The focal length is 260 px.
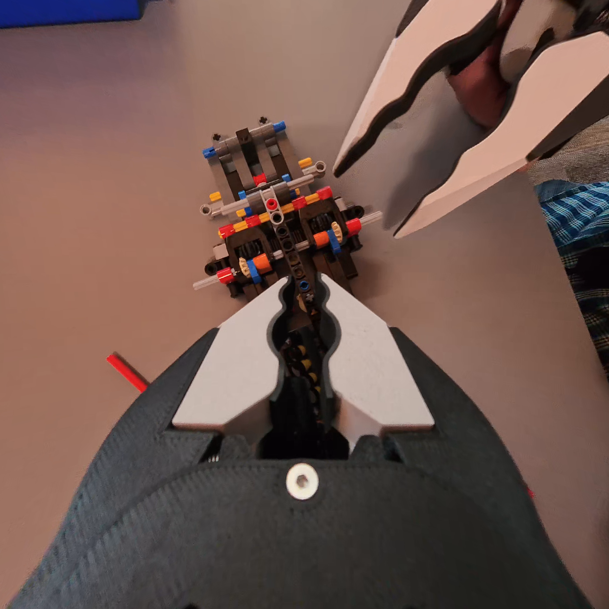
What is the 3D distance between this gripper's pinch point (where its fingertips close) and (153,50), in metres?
0.20

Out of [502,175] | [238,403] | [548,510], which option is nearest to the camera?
[238,403]

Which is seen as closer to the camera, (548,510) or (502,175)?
(502,175)

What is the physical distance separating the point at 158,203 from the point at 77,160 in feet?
0.20

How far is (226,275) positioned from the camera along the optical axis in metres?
0.15

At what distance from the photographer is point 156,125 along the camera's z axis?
17.9 cm

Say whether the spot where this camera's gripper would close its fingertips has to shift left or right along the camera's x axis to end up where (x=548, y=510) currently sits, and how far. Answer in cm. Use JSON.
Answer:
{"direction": "right", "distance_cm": 15.7}

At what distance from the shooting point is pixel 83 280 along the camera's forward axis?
16.4 cm

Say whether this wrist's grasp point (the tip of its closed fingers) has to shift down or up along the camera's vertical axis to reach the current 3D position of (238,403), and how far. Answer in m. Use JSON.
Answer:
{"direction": "down", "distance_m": 0.042}

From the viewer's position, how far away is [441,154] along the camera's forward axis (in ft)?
0.62

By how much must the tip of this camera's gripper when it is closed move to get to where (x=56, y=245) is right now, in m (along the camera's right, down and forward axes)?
(-0.161, -0.023, 0.014)

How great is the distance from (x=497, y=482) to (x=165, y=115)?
25.2 cm

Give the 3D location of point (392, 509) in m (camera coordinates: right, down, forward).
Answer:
(0.016, 0.037, 0.045)

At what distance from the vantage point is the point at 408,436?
61 mm

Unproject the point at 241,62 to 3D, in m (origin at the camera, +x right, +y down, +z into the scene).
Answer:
(-0.046, -0.178, 0.188)

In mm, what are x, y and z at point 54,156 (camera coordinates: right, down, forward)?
(-168, -100, 172)

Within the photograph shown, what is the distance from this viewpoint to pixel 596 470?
0.17m

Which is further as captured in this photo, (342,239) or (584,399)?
(584,399)

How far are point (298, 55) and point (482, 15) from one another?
131 millimetres

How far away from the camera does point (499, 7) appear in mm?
107

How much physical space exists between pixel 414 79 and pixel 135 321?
8.04 inches

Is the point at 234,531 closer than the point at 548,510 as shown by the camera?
Yes

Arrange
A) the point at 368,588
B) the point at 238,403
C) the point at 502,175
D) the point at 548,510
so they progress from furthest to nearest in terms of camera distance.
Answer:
the point at 548,510, the point at 502,175, the point at 238,403, the point at 368,588

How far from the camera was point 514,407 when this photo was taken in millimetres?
171

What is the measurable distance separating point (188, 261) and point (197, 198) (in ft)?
0.15

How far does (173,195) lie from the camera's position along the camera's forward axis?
0.571ft

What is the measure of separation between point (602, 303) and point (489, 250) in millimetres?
96
